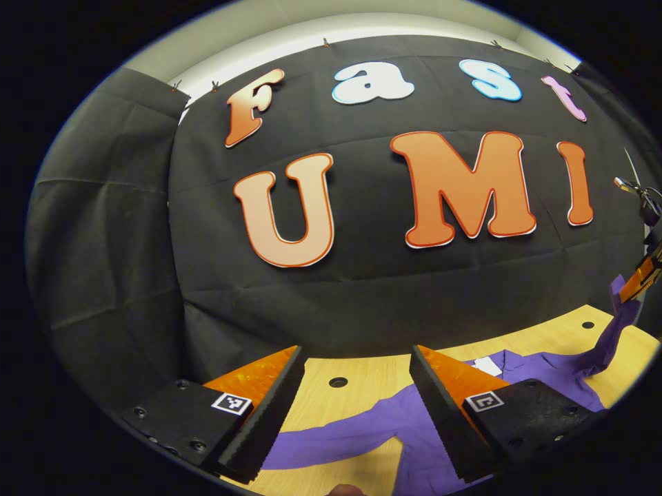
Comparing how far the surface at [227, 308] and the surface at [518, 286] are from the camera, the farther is the surface at [227, 308].
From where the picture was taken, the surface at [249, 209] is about 63.4cm away.
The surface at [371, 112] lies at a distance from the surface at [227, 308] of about 85.4cm.
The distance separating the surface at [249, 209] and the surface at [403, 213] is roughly 44.6cm.
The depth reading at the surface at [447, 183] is 46.3cm.
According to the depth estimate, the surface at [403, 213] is 51.6cm from the camera.
